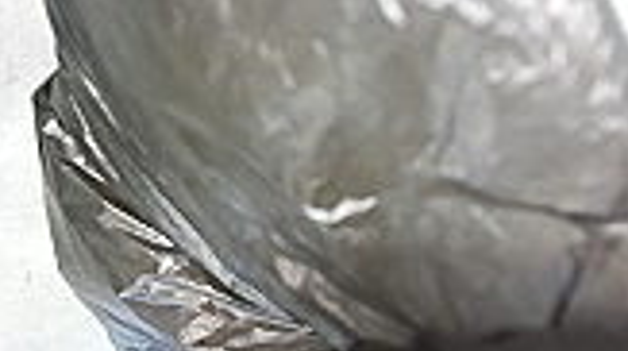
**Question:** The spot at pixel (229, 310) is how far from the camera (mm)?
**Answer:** ~150 mm

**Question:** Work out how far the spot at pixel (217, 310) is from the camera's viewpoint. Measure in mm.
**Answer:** ~152 mm

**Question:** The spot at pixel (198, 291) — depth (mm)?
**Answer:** ~155 mm

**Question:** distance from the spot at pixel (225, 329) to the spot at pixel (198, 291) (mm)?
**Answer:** ~20 mm

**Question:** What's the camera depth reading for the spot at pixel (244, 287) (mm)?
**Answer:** ~144 mm

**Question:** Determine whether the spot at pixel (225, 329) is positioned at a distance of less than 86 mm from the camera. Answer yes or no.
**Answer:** no

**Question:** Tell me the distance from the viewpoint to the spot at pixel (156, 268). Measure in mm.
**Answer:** ~160 mm

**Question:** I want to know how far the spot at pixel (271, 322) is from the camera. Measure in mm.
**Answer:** ~143 mm

